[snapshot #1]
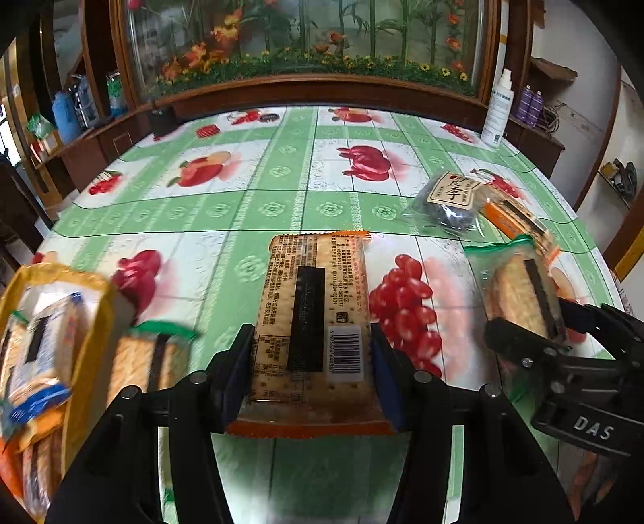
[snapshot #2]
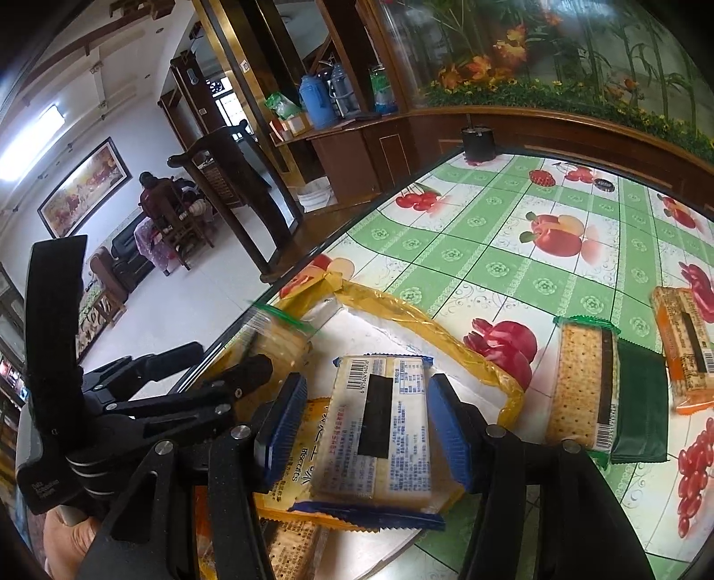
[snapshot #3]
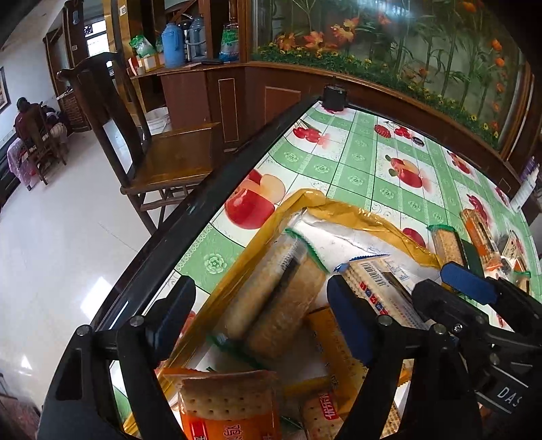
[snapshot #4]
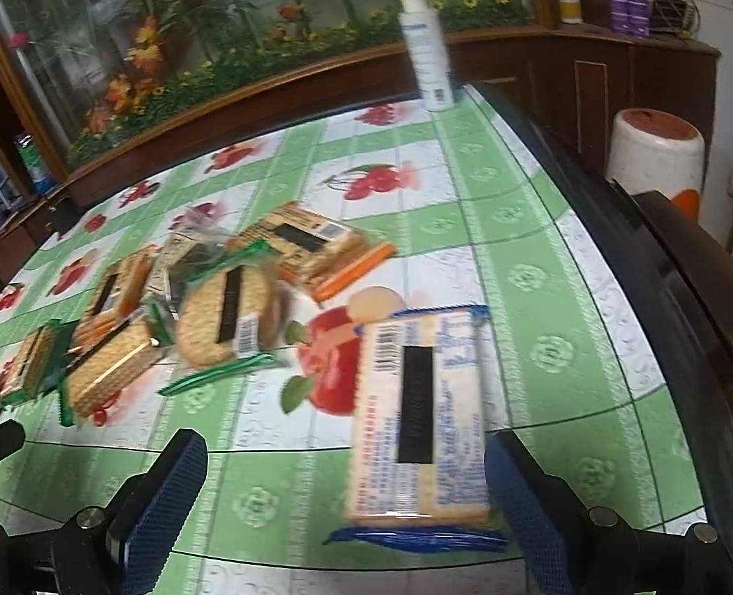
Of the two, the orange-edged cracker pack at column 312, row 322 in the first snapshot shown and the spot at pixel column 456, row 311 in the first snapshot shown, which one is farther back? spot at pixel column 456, row 311 in the first snapshot shown
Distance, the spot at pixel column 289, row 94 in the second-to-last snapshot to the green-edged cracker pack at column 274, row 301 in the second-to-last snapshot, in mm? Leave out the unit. 1244
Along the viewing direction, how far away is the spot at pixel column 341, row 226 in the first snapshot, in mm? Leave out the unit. 199
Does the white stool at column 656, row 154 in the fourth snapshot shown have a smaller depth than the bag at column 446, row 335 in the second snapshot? no
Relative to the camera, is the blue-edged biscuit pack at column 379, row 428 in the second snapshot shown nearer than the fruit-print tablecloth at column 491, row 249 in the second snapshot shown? yes
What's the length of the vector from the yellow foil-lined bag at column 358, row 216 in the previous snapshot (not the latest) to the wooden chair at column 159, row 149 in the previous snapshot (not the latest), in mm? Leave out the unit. 901
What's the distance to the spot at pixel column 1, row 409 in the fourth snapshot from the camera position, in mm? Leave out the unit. 272
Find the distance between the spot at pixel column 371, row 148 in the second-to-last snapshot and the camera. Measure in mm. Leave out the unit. 330
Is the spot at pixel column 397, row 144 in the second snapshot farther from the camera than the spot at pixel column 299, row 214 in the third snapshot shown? yes
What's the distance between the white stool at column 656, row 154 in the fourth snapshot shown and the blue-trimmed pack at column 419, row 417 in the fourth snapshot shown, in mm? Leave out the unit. 1005
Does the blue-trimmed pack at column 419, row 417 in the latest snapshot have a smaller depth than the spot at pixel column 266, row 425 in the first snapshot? no
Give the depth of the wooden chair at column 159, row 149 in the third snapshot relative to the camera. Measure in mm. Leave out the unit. 819
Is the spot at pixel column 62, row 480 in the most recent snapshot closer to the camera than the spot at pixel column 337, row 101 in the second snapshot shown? yes
